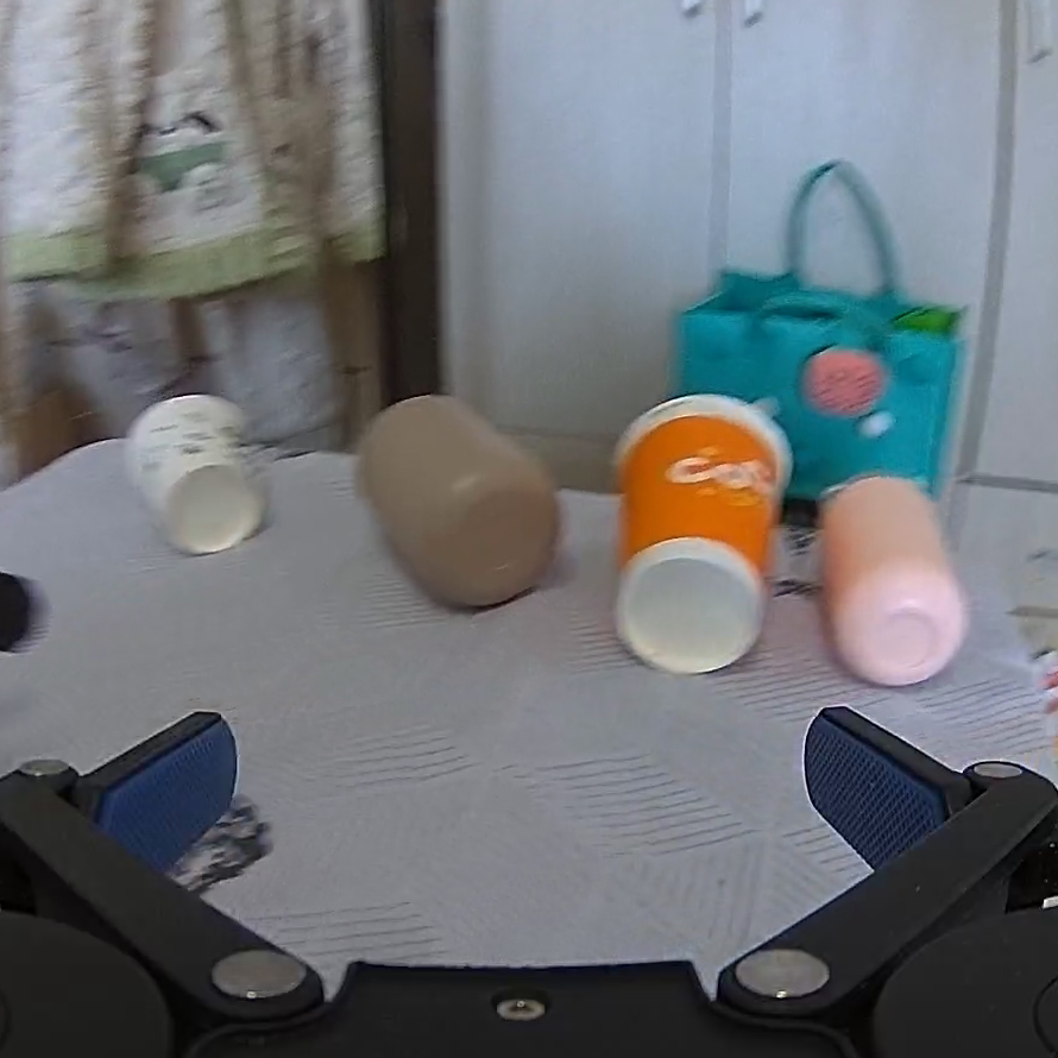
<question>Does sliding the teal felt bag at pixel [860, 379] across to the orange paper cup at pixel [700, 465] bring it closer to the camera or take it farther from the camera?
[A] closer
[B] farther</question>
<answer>A</answer>
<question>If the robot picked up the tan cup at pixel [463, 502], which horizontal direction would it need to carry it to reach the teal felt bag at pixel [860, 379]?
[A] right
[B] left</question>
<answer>A</answer>
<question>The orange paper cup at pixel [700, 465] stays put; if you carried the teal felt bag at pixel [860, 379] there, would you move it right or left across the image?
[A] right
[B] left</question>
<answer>B</answer>
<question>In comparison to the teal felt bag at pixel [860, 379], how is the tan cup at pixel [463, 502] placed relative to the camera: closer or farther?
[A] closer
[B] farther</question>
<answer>A</answer>
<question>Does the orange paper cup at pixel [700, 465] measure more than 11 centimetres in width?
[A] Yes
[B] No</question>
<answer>B</answer>
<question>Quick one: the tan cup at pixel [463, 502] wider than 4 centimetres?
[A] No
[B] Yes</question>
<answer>B</answer>
